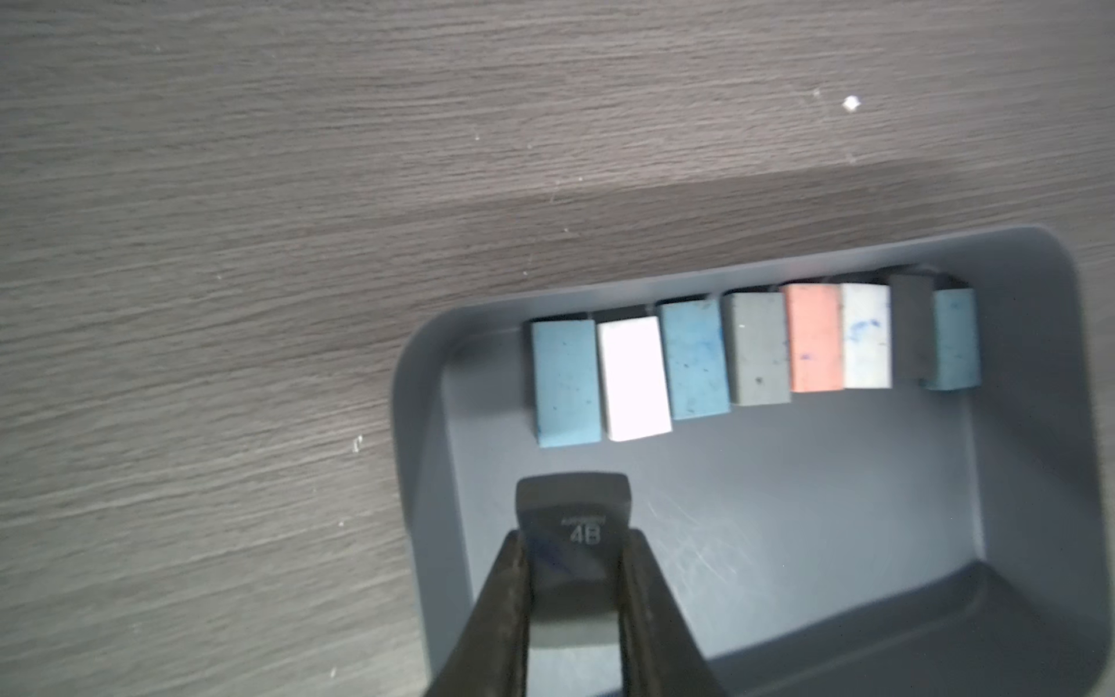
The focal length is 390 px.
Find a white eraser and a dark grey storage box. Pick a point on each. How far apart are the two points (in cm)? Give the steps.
White eraser: at (633, 371), depth ~ 15.2 cm
Dark grey storage box: at (873, 531), depth ~ 18.7 cm
Offset across the image ~ 14.2 cm
Depth offset = 18.7 - 15.2 = 3.5 cm
Total distance = sqrt(offset across the image**2 + depth offset**2) = sqrt(14.2**2 + 3.5**2) = 14.6 cm
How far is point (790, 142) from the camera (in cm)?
18.3
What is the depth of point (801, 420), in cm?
18.0
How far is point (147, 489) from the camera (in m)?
0.132
